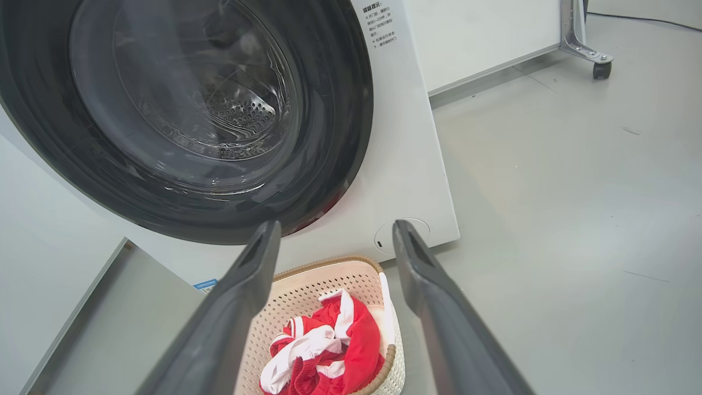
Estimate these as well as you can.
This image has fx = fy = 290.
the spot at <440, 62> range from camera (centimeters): 96
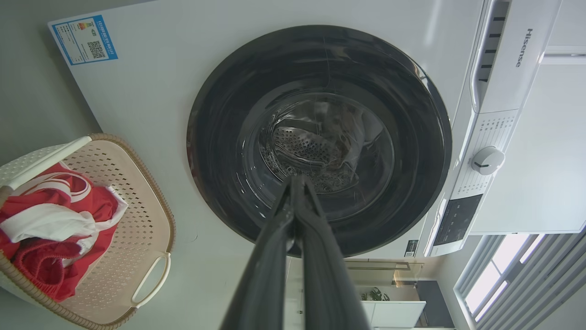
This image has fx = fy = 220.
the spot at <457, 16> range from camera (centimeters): 30
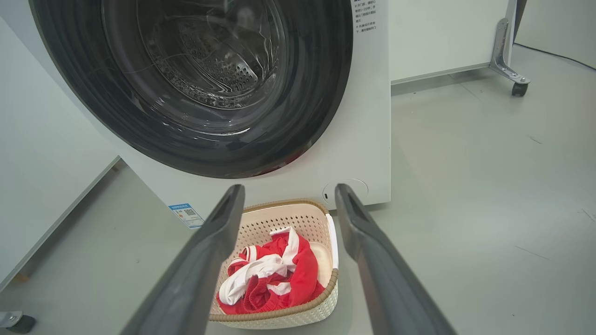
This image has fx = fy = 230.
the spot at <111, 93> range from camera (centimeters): 41
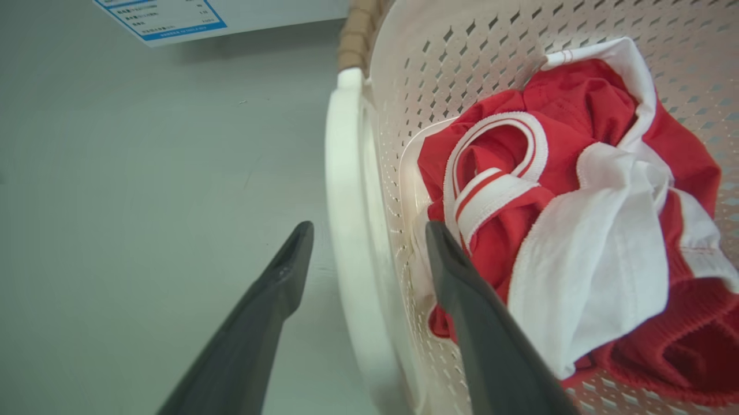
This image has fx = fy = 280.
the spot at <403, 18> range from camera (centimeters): 11
